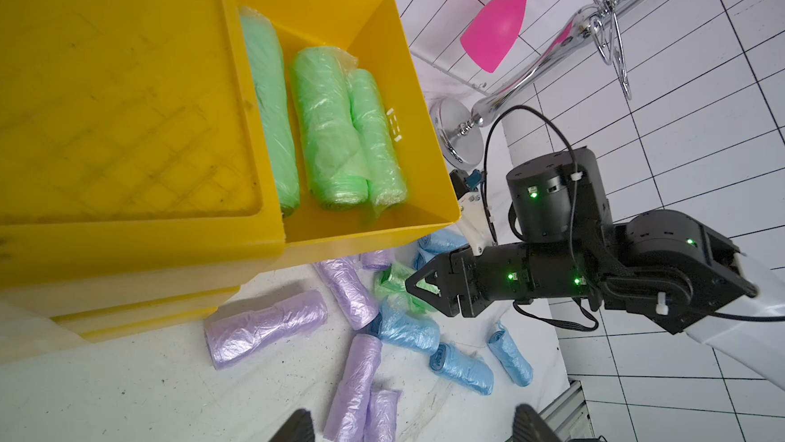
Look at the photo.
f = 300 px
[request] Does the end effector need a leftward or rightward shift to align with the light green roll near (387, 185)?
[reply] Left.
[request] Using the camera on my hand, how far up or down is the light green roll near (387, 185) from where I point? Measure in cm.
[reply] Up by 2.4 centimeters.
[request] how far till the fingertips are even with the light green roll near (387, 185)
Measure in cm.
[reply] 16.0 centimeters.
